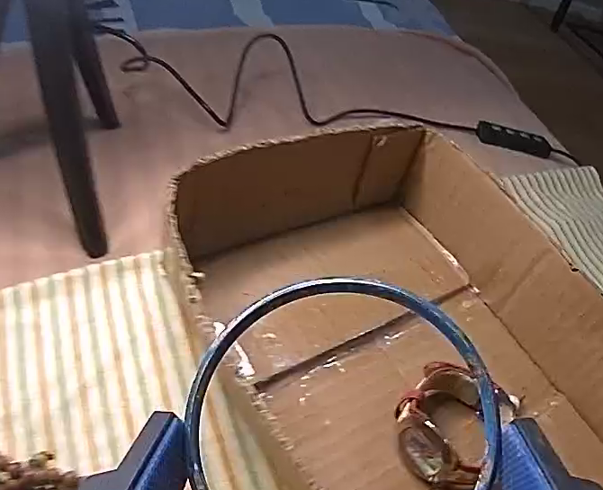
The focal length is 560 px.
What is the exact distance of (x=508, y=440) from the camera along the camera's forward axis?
10.7 cm

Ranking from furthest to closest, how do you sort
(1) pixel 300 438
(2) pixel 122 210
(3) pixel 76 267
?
(2) pixel 122 210 → (3) pixel 76 267 → (1) pixel 300 438

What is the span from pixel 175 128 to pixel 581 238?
0.30 m

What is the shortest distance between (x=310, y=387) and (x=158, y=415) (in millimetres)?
147

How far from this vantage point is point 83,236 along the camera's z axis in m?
0.29

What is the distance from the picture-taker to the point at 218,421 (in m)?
0.23

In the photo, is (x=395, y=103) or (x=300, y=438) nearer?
(x=300, y=438)

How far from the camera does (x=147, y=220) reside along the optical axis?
31.6 centimetres

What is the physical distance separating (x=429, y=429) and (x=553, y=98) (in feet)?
4.43

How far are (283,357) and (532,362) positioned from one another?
14.1cm

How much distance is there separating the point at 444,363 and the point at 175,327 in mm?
130

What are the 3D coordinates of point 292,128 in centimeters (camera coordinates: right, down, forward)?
(-0.7, -8.5, 39.9)

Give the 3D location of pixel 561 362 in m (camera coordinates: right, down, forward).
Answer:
(0.140, 0.063, 0.272)

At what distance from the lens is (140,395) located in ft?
0.77

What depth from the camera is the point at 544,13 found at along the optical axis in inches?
74.17

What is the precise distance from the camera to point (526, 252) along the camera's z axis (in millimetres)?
281

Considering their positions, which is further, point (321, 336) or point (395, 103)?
point (395, 103)

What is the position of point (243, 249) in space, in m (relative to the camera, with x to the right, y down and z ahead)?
(-0.031, 0.002, 0.297)

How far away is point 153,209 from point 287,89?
0.551 feet

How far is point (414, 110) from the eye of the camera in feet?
1.48

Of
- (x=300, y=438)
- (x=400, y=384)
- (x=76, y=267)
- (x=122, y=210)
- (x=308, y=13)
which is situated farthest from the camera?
(x=308, y=13)

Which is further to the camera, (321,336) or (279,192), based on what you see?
(279,192)

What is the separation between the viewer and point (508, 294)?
295mm
